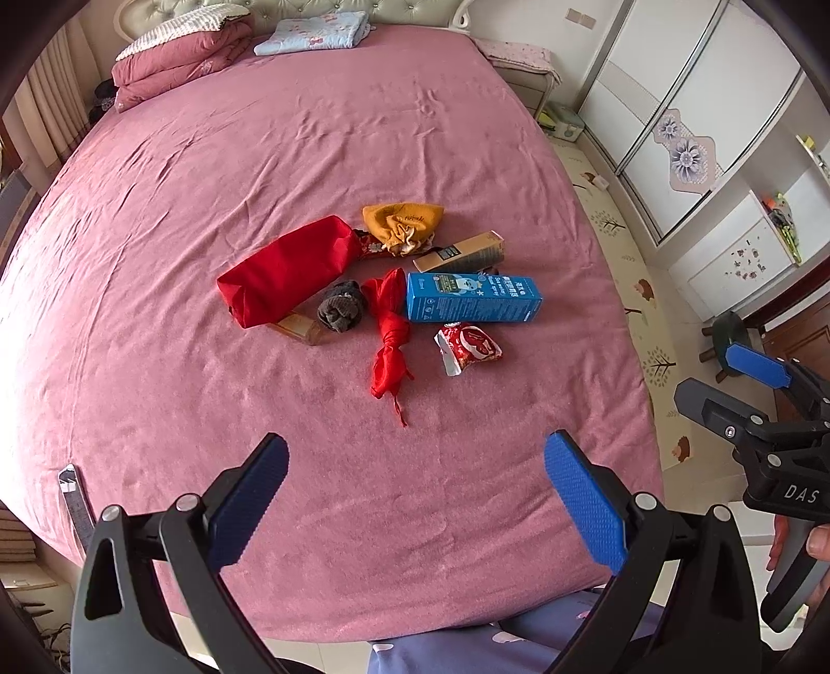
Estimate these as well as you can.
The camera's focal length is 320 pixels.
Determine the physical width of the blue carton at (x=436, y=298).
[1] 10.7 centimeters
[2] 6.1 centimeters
[2]
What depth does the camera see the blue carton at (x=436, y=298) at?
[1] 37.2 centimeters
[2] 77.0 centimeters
[1]
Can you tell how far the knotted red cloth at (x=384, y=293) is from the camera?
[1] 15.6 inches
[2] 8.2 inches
[1]
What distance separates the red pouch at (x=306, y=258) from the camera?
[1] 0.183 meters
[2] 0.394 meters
[2]
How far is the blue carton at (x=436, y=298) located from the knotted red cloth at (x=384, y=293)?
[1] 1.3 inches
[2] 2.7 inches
[2]
